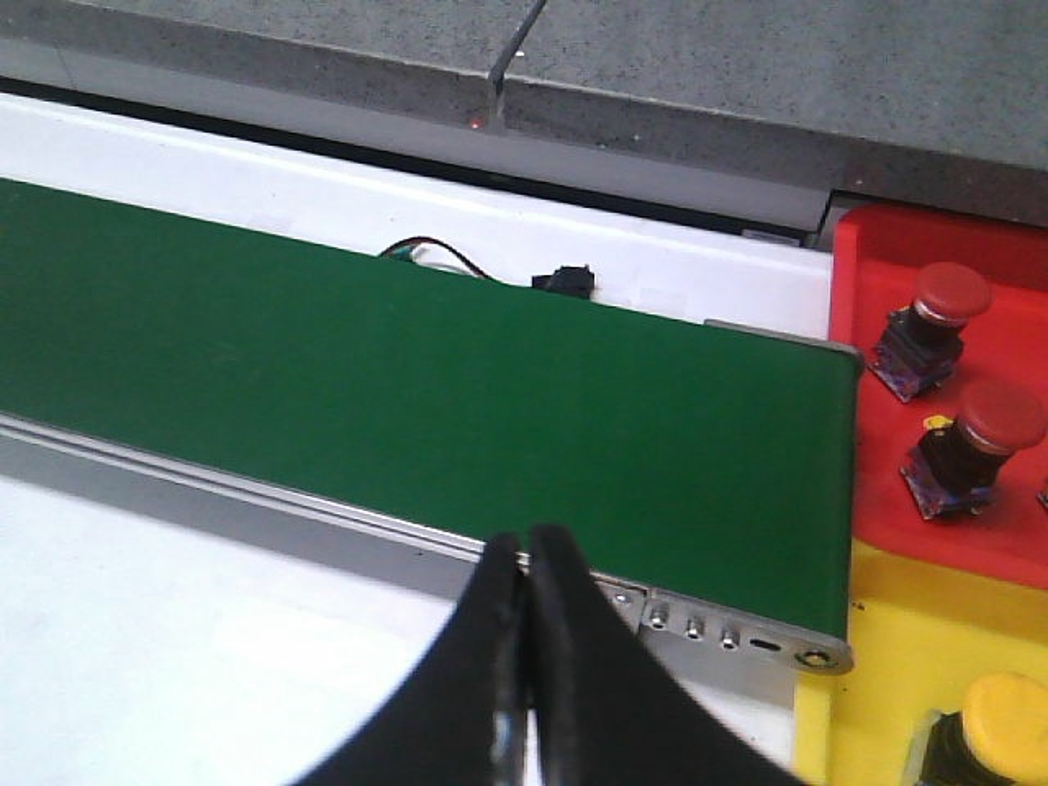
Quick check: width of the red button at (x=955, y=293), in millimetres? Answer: 35 mm
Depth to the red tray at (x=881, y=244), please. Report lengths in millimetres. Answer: 529 mm
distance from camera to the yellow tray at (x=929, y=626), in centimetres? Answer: 37.9 cm
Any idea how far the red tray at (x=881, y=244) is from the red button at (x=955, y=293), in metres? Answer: 0.126 m
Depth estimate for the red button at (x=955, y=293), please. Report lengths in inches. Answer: 16.2 in
